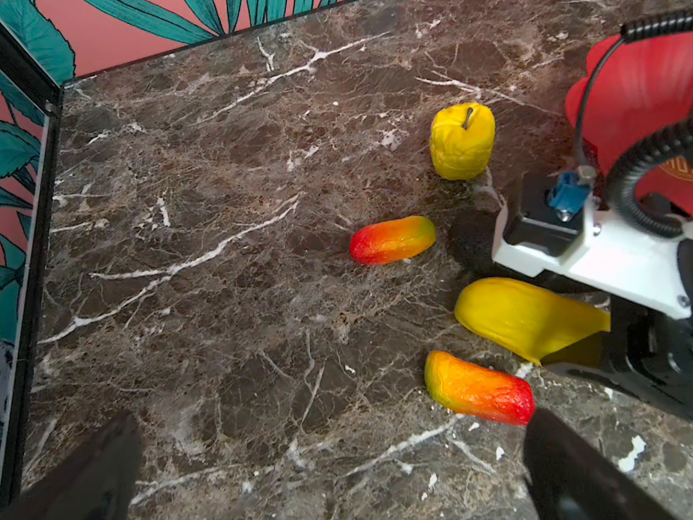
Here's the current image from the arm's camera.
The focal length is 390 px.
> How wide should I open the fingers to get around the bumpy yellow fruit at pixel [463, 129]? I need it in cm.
approximately 5.7 centimeters
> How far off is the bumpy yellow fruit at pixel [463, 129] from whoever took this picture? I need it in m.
approximately 0.364 meters
